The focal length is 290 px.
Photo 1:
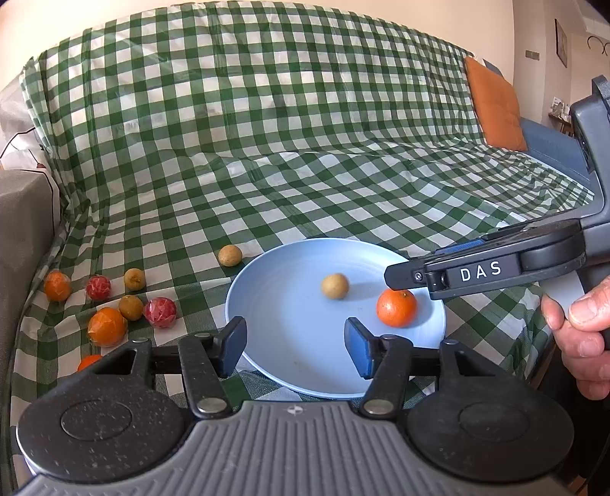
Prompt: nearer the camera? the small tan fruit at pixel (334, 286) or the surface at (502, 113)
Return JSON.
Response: {"result": "small tan fruit at pixel (334, 286)"}

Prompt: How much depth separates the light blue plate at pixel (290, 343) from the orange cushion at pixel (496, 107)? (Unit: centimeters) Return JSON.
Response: {"result_cm": 63.0}

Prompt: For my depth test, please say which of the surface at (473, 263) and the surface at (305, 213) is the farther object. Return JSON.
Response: {"result": "surface at (305, 213)"}

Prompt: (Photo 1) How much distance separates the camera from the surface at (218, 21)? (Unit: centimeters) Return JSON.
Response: {"result_cm": 45.8}

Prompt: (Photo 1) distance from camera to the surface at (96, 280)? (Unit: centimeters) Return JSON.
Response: {"result_cm": 25.5}

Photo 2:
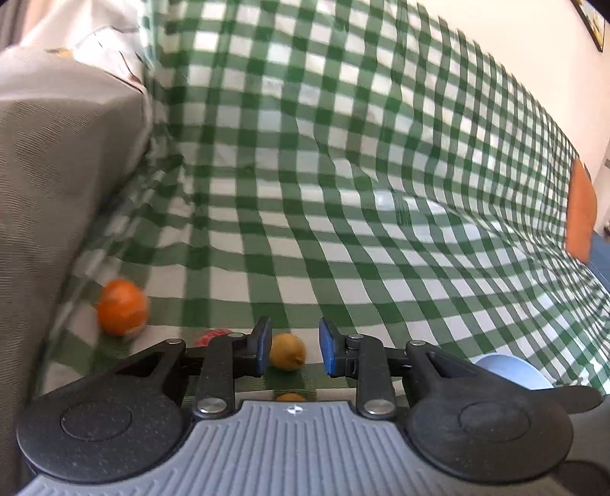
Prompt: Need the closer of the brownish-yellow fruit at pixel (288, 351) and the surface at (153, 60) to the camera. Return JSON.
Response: {"result": "brownish-yellow fruit at pixel (288, 351)"}

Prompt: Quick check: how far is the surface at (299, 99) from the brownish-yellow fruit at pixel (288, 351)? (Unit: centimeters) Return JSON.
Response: {"result_cm": 36.4}

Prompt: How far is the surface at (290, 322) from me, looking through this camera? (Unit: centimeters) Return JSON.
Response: {"result_cm": 21.9}

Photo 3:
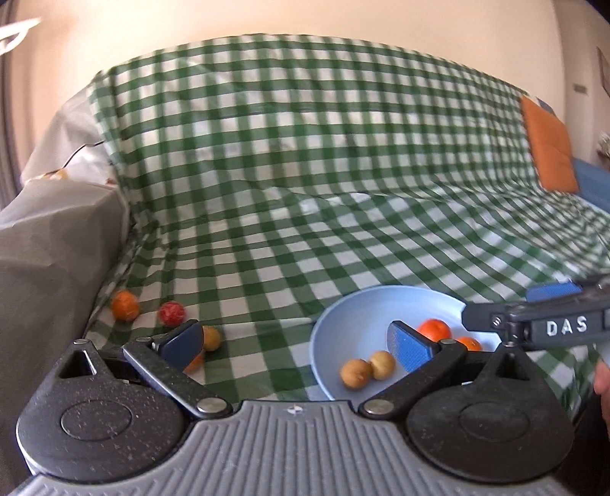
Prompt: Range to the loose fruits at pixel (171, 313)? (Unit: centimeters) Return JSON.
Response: {"result_cm": 29.3}

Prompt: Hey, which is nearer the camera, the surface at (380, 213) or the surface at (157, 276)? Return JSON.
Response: {"result": "surface at (157, 276)"}

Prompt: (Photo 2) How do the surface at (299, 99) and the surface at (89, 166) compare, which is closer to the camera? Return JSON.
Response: {"result": "surface at (89, 166)"}

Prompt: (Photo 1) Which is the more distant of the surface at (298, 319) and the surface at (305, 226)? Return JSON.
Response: {"result": "surface at (305, 226)"}

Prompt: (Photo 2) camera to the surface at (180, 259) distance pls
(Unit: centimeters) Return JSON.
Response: {"result_cm": 23.0}

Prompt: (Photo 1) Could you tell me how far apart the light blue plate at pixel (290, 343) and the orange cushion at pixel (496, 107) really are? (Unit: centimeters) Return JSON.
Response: {"result_cm": 126.8}

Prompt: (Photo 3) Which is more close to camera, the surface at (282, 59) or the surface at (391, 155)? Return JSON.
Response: {"result": "surface at (282, 59)"}

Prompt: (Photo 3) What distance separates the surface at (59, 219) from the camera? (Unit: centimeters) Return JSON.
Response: {"result_cm": 24.6}

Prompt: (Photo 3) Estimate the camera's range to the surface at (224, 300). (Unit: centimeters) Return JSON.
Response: {"result_cm": 34.7}

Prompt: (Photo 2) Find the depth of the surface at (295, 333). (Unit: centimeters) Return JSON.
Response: {"result_cm": 21.2}

